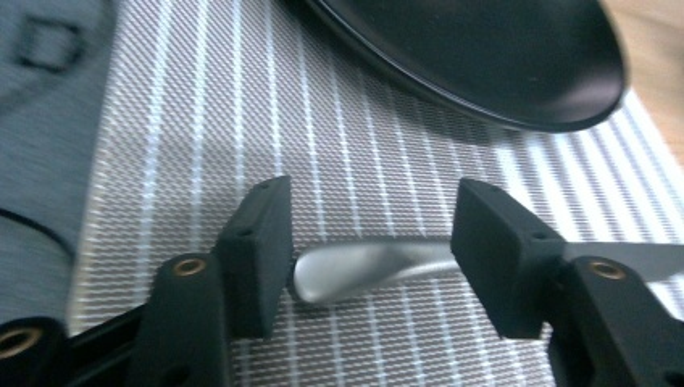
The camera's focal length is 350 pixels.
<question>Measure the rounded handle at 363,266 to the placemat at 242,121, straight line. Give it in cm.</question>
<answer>6.5</answer>
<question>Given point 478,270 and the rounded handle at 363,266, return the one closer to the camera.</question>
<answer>point 478,270</answer>
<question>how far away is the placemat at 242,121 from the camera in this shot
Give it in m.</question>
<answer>0.122</answer>
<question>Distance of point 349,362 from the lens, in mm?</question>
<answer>100</answer>
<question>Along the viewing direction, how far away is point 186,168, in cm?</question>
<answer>10.8</answer>
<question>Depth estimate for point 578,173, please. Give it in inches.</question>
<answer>7.0</answer>
